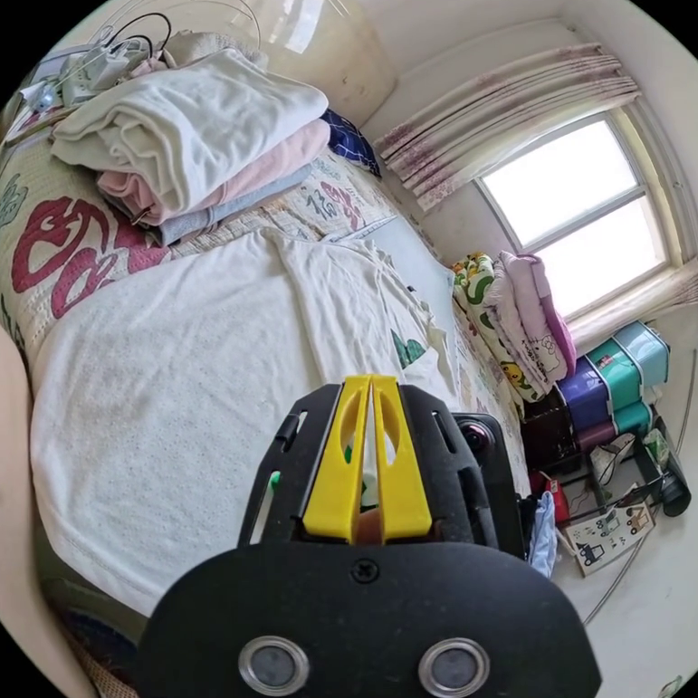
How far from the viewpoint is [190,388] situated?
0.19 meters

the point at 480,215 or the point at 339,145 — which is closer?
the point at 339,145

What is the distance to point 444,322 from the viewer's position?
882 millimetres

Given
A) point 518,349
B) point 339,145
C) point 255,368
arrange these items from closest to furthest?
point 255,368, point 339,145, point 518,349

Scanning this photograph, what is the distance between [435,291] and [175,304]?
38.00 inches

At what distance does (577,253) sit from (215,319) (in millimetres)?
2610

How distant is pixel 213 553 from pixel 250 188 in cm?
38.4

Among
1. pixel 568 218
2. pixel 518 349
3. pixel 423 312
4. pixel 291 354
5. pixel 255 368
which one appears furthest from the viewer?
pixel 568 218

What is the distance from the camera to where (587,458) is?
4.586 feet

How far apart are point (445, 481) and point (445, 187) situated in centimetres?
192.2

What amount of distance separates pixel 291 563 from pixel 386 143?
6.954 feet

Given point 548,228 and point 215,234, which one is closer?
point 215,234

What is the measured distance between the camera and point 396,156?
1506mm

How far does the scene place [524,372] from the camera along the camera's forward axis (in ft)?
4.28

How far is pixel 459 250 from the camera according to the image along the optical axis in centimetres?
178.8

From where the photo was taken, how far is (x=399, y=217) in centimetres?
125.1

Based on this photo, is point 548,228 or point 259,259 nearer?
point 259,259

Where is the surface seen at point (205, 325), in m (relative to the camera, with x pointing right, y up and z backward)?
(-0.140, 0.025, -0.229)

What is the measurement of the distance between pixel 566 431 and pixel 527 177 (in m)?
2.05

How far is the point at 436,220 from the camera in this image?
68.54 inches

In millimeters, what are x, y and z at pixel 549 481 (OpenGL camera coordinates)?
(1550, -1003, -1403)

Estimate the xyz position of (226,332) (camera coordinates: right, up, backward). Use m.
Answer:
(-0.123, 0.018, -0.241)

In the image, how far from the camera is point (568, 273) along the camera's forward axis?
5.509ft
